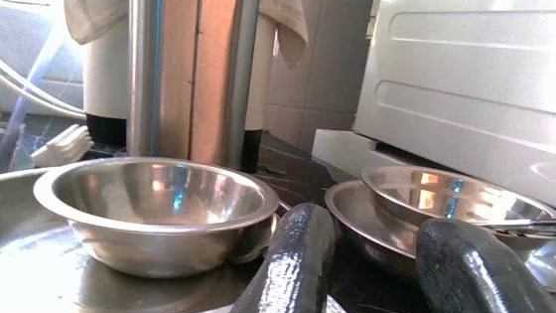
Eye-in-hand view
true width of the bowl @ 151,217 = 10 cm.
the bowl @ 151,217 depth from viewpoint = 25 cm.
